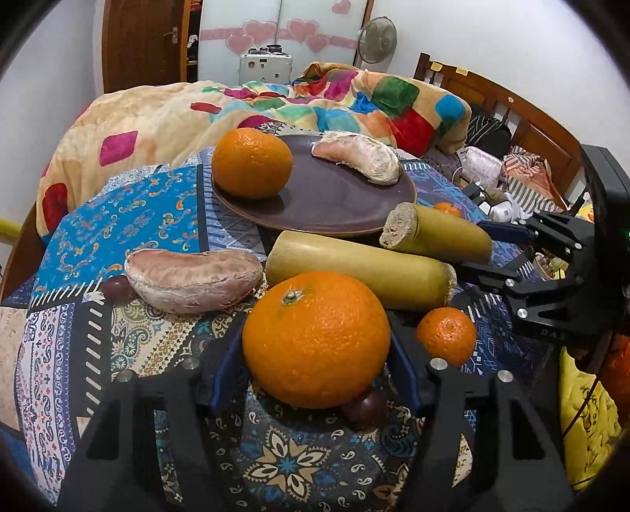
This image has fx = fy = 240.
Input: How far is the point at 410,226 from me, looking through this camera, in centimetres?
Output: 13.7 cm
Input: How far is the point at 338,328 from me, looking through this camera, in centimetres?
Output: 8.0 cm
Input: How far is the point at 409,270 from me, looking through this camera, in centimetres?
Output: 13.0 cm
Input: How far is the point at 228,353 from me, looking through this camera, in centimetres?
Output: 8.1 cm
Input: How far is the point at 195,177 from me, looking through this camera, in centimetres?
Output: 22.3 cm
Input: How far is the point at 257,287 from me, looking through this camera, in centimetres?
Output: 14.7 cm
